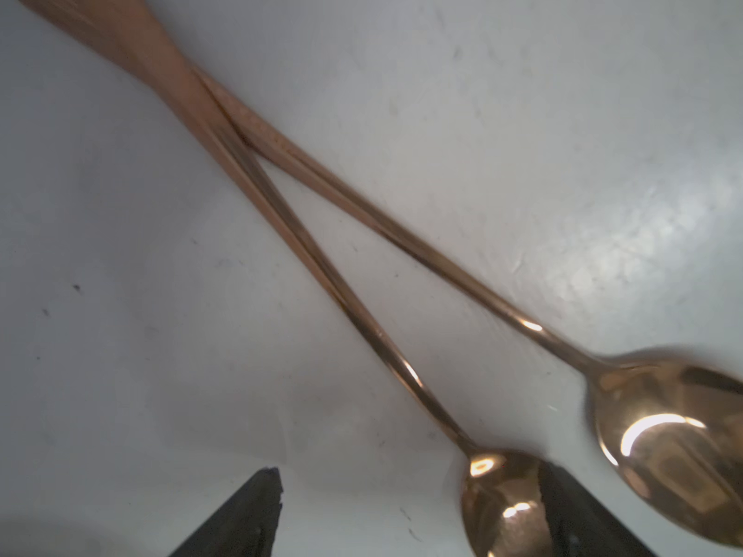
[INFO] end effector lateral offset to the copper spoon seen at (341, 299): 14 millimetres to the left.
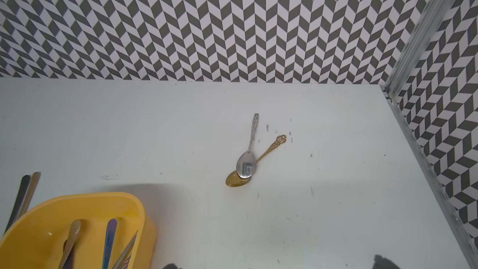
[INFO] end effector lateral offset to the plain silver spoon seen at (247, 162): 33 millimetres to the left.
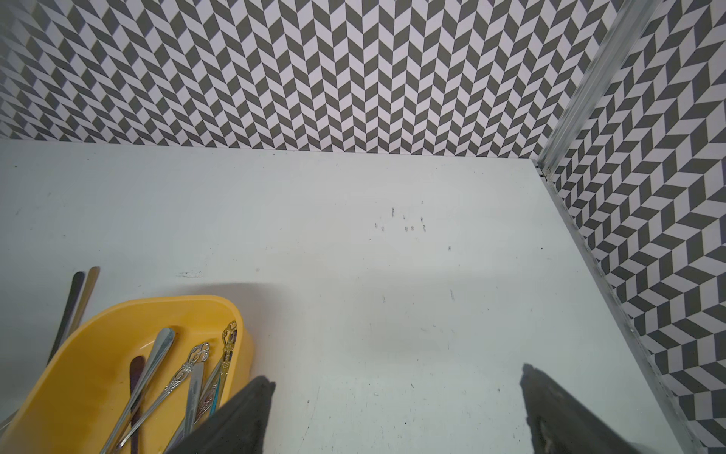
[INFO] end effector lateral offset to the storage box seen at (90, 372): 296 millimetres to the left.
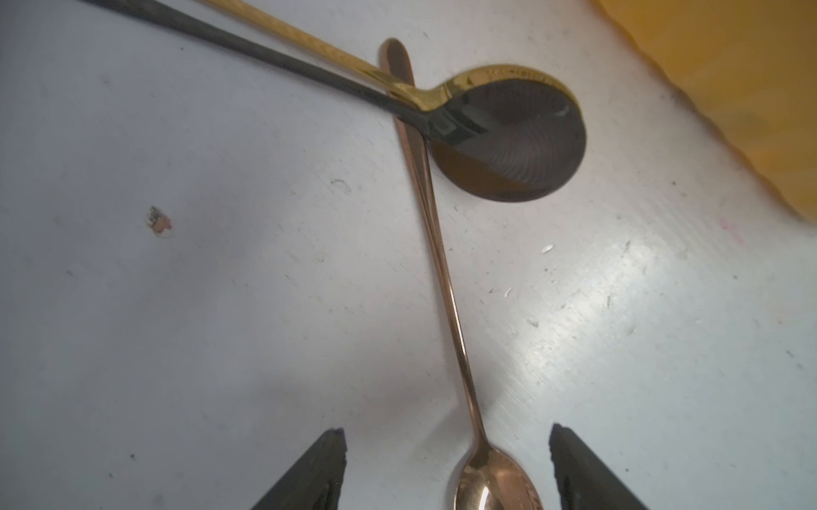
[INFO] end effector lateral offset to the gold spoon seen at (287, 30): 54 millimetres to the left.
